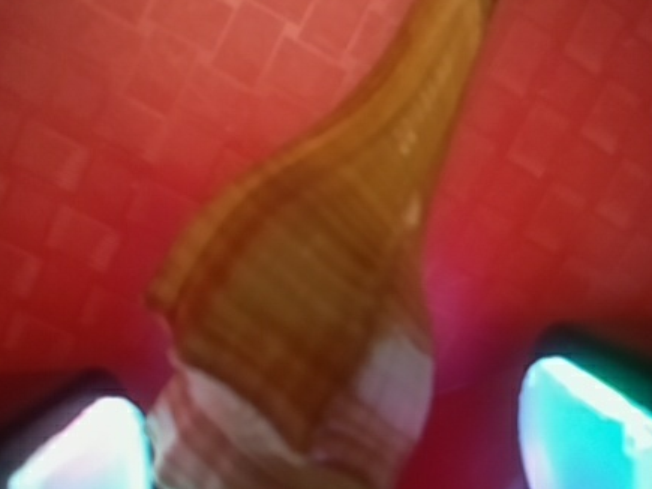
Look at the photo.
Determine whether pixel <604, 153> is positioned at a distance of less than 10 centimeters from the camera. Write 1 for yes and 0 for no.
1

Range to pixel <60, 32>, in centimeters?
That's 6.5 centimeters.

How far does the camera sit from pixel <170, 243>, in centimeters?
Looks like 7.0 centimeters.

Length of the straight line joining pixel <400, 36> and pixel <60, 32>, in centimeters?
Somewhere around 4.7 centimeters.

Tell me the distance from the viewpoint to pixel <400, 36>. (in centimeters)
I'd estimate 6.7 centimeters.

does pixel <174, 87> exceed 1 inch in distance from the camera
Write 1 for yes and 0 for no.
1

